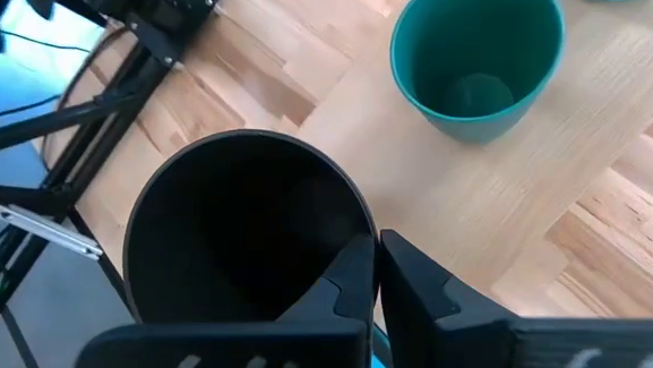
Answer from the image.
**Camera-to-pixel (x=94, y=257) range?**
Approximately 61.4cm.

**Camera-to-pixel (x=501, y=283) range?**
Approximately 37.6cm.

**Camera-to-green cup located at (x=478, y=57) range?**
Approximately 25.0cm.

